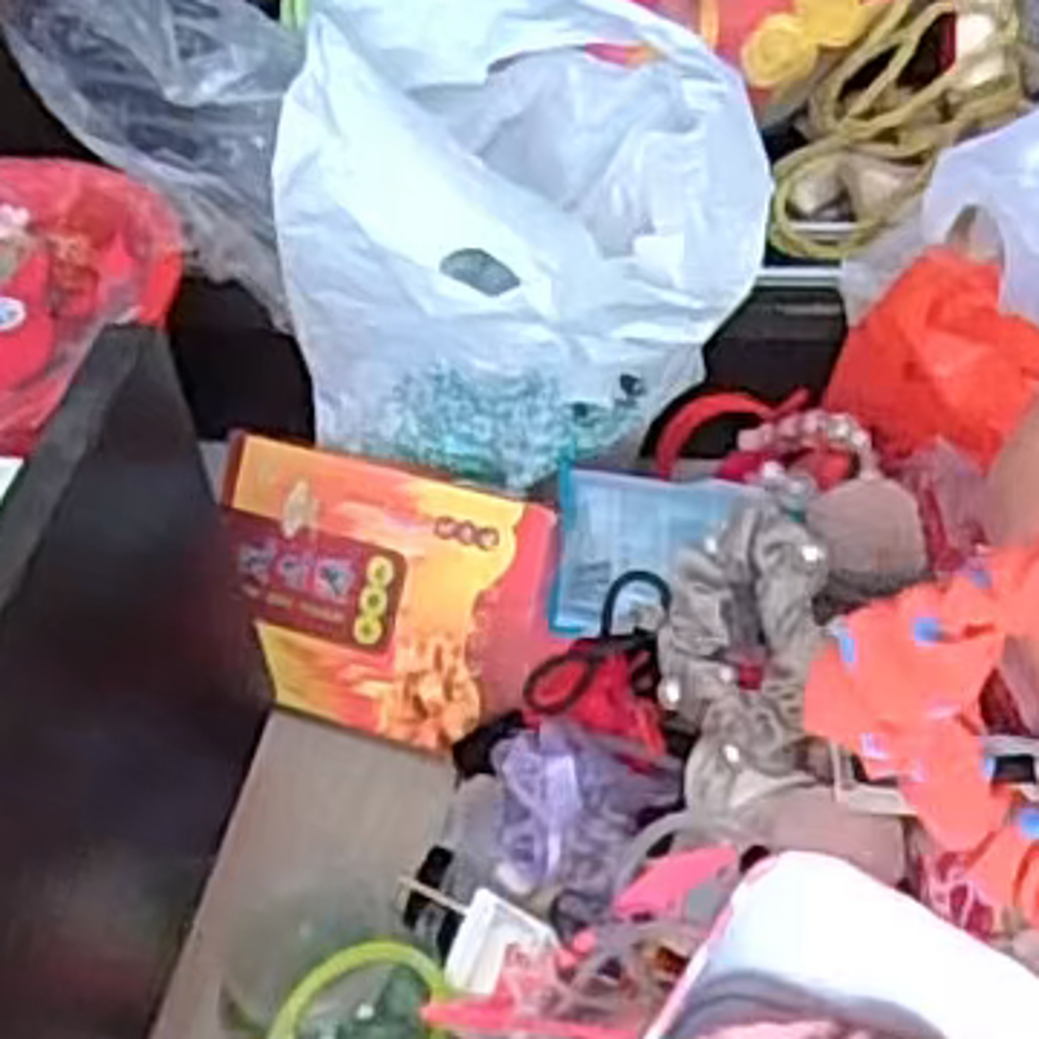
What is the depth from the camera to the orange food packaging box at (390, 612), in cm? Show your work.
Edges: (224, 524), (557, 524)
True size across the view ≈ 13.0 cm
Size in the image = 557 − 224 = 333 px
Focal length ≈ 1710 px
Distance from the camera = focal length × true size ÷ size in the image = 1710 × 13.0 ÷ 333 = 66.8 cm
